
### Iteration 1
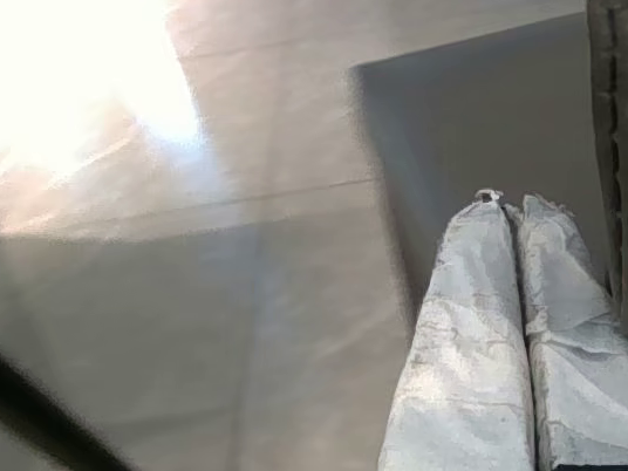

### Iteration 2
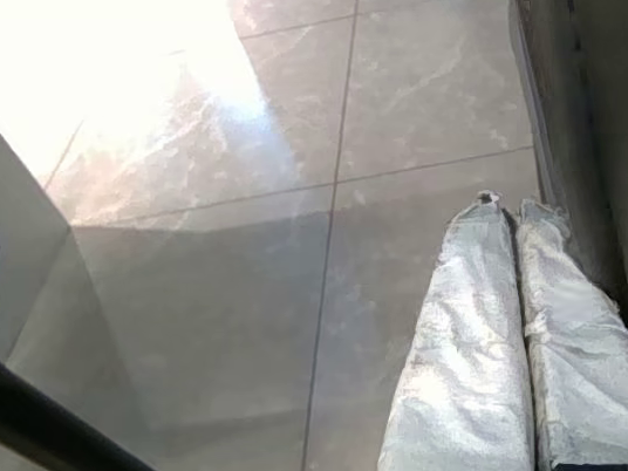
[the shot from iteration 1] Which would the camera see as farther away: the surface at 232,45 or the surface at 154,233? The surface at 232,45
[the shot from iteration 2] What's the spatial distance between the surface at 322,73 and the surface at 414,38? 0.7 ft
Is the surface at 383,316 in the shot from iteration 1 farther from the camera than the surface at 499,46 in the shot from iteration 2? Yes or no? No
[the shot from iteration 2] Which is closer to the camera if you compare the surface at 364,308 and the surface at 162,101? The surface at 364,308
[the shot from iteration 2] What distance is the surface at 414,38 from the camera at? 5.6 ft
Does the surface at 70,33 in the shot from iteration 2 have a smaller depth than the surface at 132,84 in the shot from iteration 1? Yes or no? No
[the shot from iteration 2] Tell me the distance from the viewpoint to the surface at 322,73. 5.6 ft
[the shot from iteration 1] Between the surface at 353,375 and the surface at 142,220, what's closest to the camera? The surface at 353,375
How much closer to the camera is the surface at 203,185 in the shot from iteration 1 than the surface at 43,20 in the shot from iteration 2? 2.8 ft
